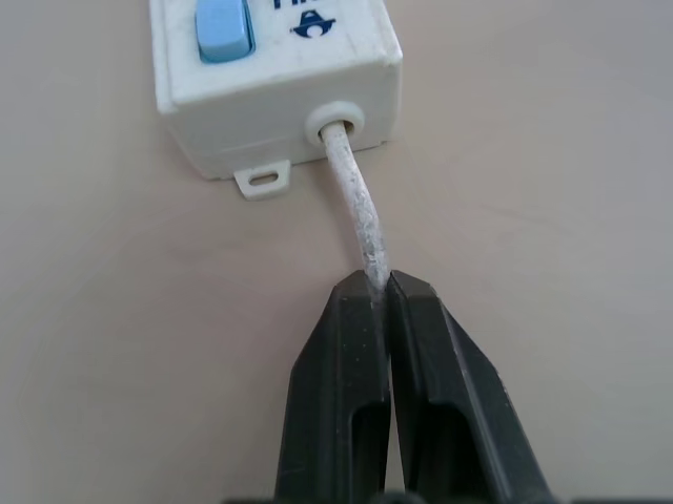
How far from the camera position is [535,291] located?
4.08 inches

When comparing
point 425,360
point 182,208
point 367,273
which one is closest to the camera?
point 425,360

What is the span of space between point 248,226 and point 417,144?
2.11 inches

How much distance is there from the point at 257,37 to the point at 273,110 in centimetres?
1.8

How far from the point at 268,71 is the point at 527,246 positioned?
0.256 feet

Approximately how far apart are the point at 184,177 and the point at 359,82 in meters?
0.059

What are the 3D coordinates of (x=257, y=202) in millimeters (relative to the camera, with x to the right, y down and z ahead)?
(-23, -15, 118)

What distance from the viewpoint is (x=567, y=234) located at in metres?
0.109

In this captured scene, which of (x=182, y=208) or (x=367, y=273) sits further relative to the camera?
(x=182, y=208)

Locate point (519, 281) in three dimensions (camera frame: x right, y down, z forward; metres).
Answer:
(0.047, 0.007, 0.105)

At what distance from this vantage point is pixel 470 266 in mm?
107

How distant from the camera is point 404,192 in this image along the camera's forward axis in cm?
11.4

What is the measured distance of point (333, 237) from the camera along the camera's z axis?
112 mm

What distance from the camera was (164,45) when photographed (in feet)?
0.333

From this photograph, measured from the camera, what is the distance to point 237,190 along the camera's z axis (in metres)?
0.120

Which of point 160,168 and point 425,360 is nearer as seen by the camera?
point 425,360

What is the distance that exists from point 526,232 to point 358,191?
0.156ft

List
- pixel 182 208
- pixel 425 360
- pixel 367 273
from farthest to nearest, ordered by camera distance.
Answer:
pixel 182 208 > pixel 367 273 > pixel 425 360

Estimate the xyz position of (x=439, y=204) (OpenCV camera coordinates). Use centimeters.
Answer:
(2.8, -1.3, 11.3)

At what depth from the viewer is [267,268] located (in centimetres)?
11.0

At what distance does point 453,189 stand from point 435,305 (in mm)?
49

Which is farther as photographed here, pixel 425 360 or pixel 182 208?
pixel 182 208

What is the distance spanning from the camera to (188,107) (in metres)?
0.095
